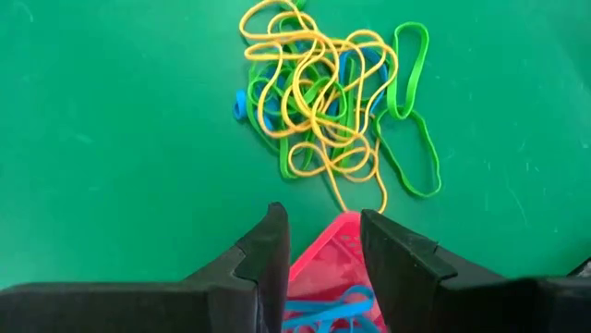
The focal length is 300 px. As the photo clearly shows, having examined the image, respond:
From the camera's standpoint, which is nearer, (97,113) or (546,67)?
(97,113)

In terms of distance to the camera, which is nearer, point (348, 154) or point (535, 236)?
point (348, 154)

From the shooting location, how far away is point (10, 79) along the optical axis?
0.198 m

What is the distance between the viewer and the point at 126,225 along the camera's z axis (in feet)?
0.649

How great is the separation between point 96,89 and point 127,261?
0.387 ft

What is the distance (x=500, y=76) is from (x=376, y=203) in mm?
142

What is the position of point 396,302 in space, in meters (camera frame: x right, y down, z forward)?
(0.025, 0.035, 0.078)

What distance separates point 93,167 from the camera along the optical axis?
19.9 centimetres

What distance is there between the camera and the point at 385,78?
0.213 m

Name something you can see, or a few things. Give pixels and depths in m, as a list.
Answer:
- red basket (322,272): 0.205 m

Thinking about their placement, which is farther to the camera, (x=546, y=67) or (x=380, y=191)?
(x=546, y=67)

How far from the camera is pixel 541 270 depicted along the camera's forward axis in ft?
0.732

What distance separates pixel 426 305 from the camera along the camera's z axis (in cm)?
6.4

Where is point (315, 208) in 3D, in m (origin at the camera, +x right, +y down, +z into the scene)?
(0.012, 0.028, 0.211)

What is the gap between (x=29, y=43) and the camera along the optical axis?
0.661 ft

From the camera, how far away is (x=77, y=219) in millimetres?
195

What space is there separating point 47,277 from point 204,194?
0.110m

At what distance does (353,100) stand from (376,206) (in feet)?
0.253
